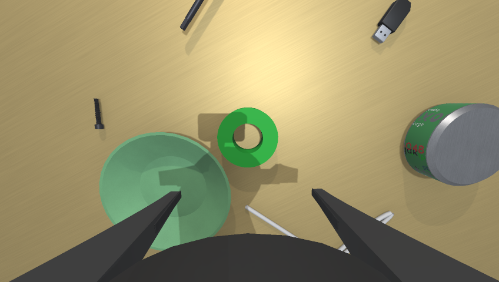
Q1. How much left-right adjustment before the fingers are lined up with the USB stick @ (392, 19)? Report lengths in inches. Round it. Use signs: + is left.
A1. -6

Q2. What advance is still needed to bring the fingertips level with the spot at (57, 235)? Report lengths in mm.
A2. 97

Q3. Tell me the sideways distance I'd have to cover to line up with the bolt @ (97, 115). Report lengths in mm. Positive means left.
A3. 161

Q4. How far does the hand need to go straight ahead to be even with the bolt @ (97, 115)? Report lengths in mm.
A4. 89

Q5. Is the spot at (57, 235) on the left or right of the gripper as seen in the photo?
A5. left

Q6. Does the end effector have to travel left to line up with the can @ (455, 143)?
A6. No

